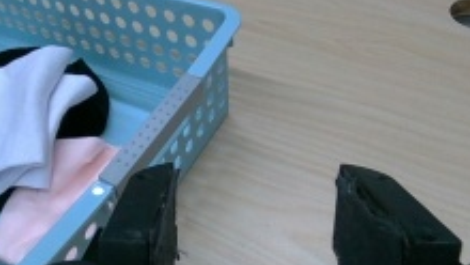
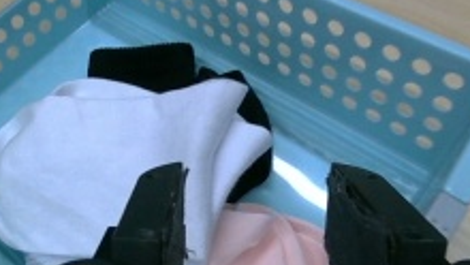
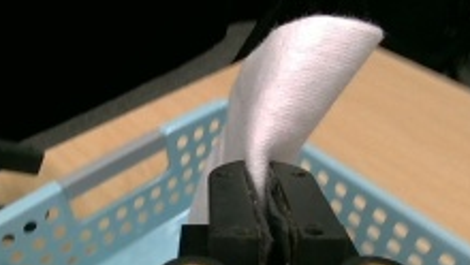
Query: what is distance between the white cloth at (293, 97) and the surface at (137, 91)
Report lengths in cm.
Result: 141.1cm.
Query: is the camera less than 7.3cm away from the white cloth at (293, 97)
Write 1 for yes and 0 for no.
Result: 0
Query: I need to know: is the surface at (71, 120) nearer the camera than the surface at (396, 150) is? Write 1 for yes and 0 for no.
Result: 0
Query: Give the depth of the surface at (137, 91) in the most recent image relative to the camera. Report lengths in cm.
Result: 147.9cm.
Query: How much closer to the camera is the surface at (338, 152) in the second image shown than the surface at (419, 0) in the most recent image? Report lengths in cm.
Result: 111.7cm.
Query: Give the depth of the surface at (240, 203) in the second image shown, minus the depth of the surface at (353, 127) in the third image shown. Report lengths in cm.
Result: -22.7cm.
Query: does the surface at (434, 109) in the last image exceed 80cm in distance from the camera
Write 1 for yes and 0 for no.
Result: 0
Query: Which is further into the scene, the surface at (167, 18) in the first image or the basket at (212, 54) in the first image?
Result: The surface at (167, 18) in the first image.
